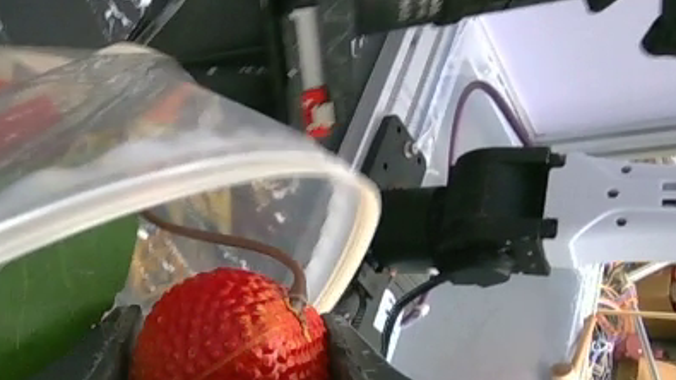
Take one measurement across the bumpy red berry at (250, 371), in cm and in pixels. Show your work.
Real size ≈ 3.0 cm
Edges: (130, 371), (327, 371)
Apparent size = 327 − 130 = 197 px
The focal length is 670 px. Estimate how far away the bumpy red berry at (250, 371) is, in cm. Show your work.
Depth = focal length × real size ÷ apparent size = 670 × 3.0 ÷ 197 = 10.2 cm
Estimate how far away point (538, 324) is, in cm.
79.7
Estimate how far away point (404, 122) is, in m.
0.590
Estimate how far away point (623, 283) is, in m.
3.501
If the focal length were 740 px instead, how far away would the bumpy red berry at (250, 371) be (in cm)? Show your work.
Depth = focal length × real size ÷ apparent size = 740 × 3.0 ÷ 197 = 11.3 cm
